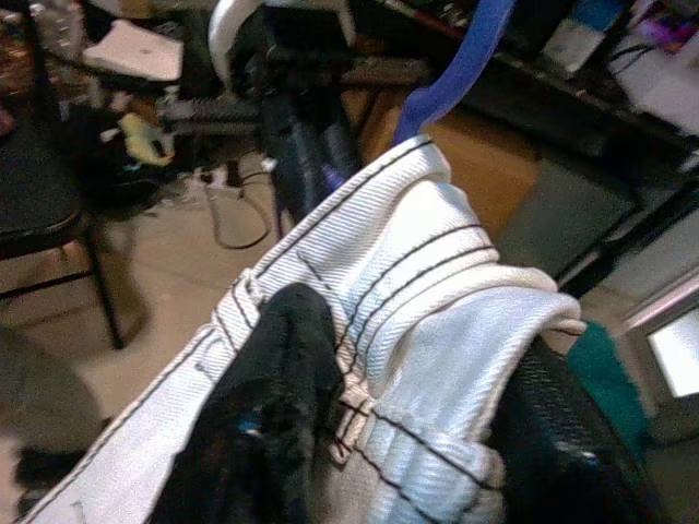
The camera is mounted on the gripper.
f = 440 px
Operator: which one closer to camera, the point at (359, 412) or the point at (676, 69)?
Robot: the point at (359, 412)
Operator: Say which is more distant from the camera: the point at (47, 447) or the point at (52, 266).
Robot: the point at (52, 266)
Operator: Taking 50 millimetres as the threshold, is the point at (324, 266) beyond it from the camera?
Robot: yes
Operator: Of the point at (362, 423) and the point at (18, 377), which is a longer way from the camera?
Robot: the point at (18, 377)
